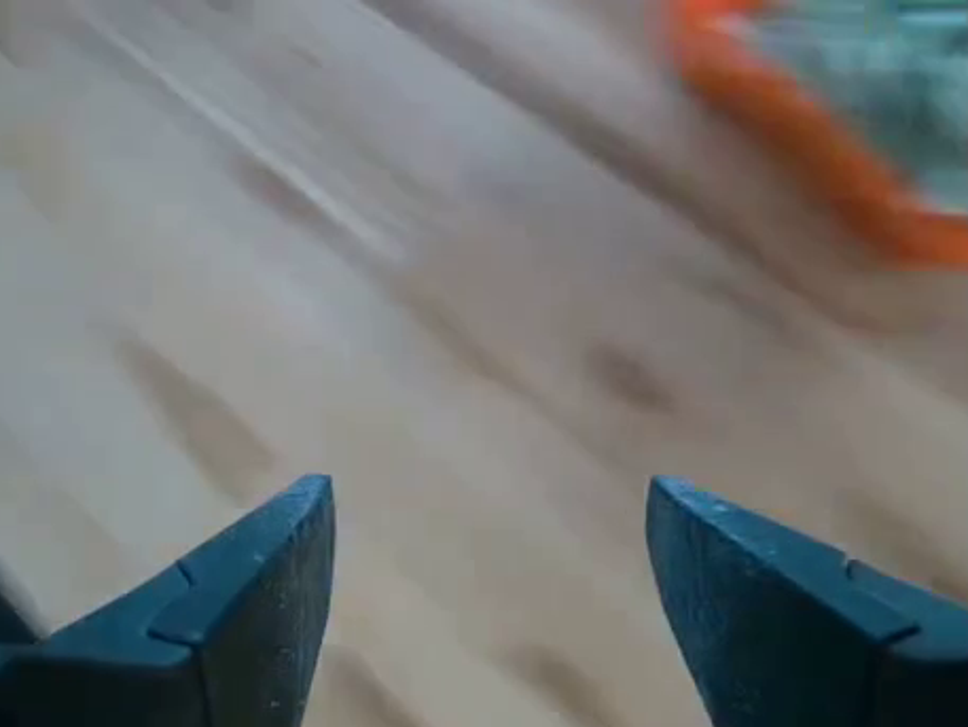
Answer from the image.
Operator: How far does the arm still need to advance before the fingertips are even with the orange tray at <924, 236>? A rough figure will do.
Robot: Something like 14 centimeters.
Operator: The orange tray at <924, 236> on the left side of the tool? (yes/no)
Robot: no
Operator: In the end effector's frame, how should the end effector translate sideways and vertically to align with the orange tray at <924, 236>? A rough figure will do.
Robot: Move 15 centimeters right and 2 centimeters up.
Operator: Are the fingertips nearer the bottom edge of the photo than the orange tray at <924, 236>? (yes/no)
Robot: Yes.
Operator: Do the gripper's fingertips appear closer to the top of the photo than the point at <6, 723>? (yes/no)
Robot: Yes.
